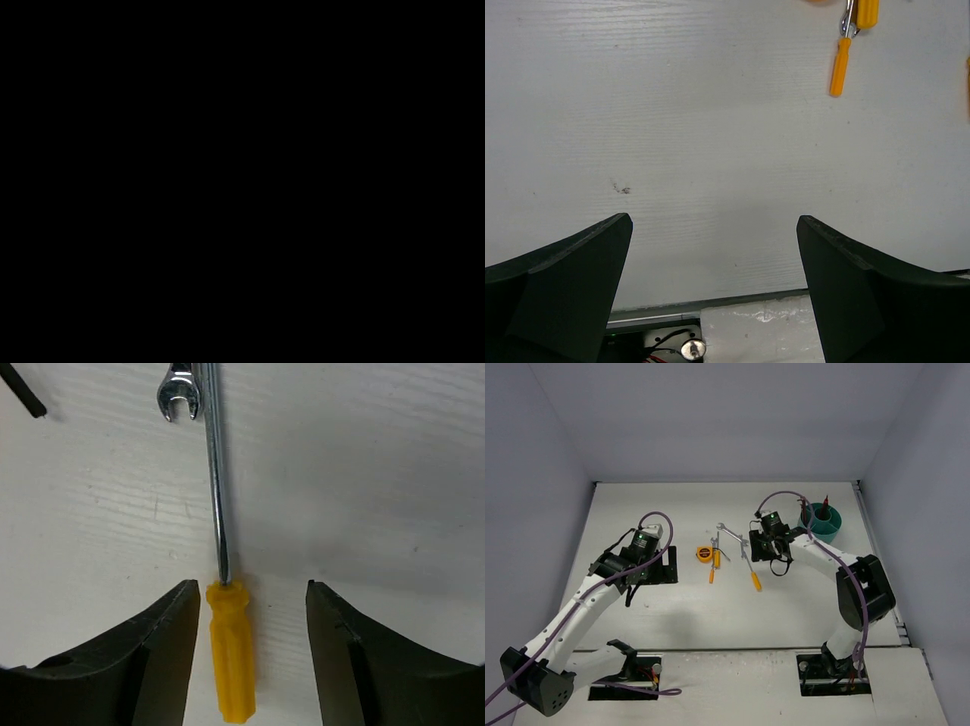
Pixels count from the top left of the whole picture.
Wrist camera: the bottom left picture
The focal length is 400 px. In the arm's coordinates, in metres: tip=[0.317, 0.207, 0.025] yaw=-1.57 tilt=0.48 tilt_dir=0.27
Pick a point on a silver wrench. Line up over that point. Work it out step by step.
Silver wrench: pixel (179, 377)
Going straight down, the gripper lands at: (257, 569)
Error right in the picture ≈ -0.025 m
Error up in the picture ≈ 0.075 m
Picture right, in the arm's axes = (cos(yaw), sin(yaw)) = (cos(-1.57), sin(-1.57)) = (0.001, -1.000)
Picture up, in the arm's axes = (-sin(yaw), cos(yaw)) = (1.000, 0.001)
Move = error right · picture right + error up · picture up = -0.025 · (0.001, -1.000) + 0.075 · (1.000, 0.001) = (0.075, 0.025) m
New position = tip + move = (0.317, 0.207) + (0.075, 0.025) = (0.392, 0.232) m
Length of the move = √(0.075² + 0.025²) = 0.079 m
Already lined up (within 0.02 m)? 0.079 ≥ 0.02, so no
